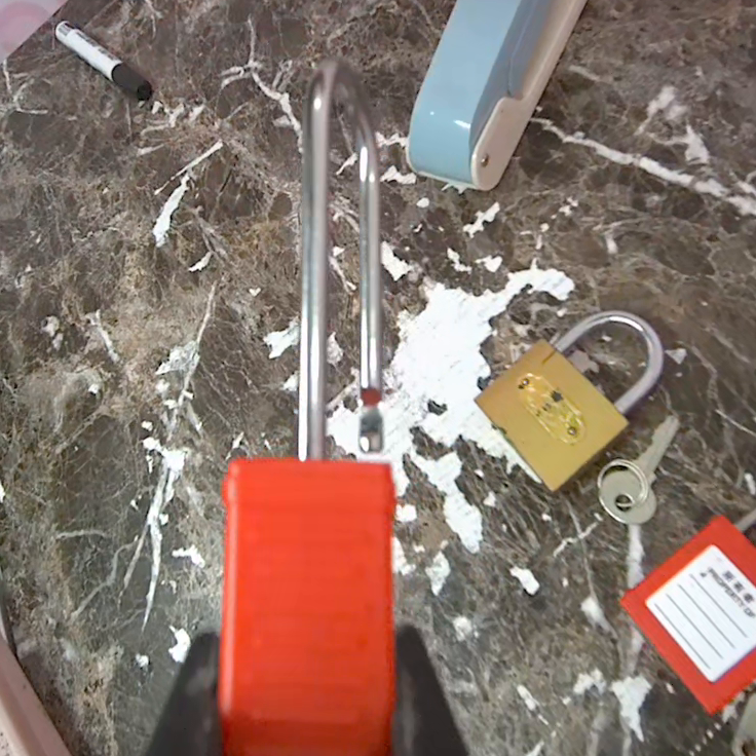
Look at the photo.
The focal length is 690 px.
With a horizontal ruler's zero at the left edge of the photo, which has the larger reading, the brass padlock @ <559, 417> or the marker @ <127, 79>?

the brass padlock

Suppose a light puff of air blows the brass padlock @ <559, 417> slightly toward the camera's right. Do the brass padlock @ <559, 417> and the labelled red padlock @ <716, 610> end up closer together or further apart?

closer together

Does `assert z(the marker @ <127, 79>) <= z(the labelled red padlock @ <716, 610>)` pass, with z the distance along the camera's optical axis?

no

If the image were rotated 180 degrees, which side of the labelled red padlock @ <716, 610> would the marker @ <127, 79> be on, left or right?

right

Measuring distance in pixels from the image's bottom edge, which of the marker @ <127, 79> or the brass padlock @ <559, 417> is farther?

the marker

